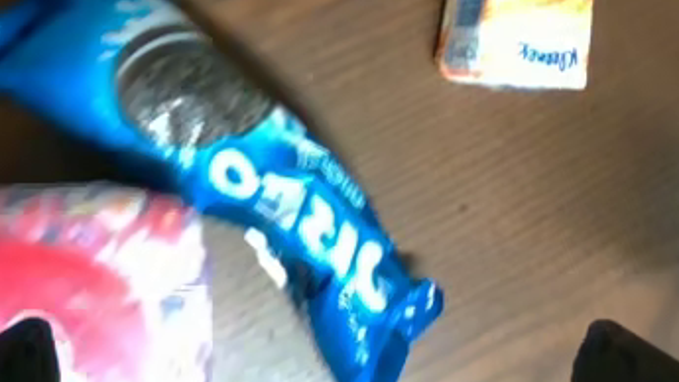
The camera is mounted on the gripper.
> Distance from the end of the fingers to the orange box at (x=514, y=36), please.
6.3 inches
> Is the packet at (x=95, y=52) sitting left or right of the fingertips?
left
> How far must the jaws travel forward to reach the level of the packet at (x=95, y=52)?
3.9 inches
> For alignment with the packet at (x=95, y=52), how much vertical motion in the tool frame does the gripper need?
0.5 inches up
